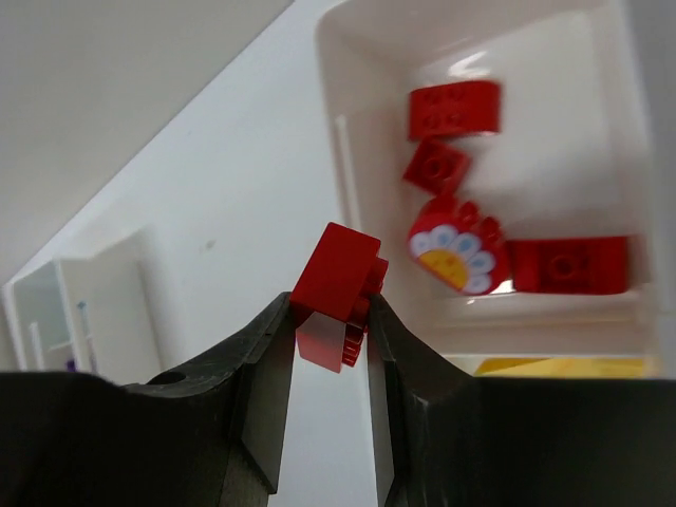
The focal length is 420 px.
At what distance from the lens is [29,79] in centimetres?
31.6

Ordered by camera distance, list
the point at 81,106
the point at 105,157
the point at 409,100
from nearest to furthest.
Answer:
the point at 409,100 → the point at 81,106 → the point at 105,157

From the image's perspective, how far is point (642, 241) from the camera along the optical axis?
8.66 inches

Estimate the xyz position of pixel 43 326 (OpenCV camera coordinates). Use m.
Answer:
(-0.377, 0.095, 0.509)

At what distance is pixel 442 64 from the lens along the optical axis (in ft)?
0.908

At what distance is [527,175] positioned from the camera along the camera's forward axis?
0.257 metres

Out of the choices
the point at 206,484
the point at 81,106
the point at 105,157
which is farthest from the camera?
the point at 105,157

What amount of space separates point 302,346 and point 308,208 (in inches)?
8.44

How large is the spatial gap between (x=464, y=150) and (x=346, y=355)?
0.181 m

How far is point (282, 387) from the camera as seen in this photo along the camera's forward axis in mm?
113

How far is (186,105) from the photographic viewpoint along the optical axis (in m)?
0.426

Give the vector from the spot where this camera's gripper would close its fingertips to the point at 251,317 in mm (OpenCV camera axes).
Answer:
(-87, 46, 253)

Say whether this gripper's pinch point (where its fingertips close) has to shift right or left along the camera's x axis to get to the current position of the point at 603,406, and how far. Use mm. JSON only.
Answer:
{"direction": "right", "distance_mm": 26}

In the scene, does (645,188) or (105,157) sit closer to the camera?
(645,188)

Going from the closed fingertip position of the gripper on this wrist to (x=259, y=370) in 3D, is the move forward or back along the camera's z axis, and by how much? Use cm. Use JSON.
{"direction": "back", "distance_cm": 6.6}

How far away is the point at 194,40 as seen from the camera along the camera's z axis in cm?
34.4

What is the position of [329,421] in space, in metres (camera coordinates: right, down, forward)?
(-0.016, 0.150, 0.361)

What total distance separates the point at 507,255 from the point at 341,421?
20.8cm

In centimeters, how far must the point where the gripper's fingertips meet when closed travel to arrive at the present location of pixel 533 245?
14.5

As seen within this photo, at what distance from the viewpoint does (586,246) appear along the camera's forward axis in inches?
8.88

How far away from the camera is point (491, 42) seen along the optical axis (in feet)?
0.851

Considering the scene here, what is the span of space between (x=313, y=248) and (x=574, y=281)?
0.659 ft

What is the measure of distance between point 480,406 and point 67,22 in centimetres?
36.4

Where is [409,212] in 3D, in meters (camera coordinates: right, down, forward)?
(0.043, -0.026, 0.288)

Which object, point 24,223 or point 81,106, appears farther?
point 24,223

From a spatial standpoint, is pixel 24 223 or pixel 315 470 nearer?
pixel 315 470
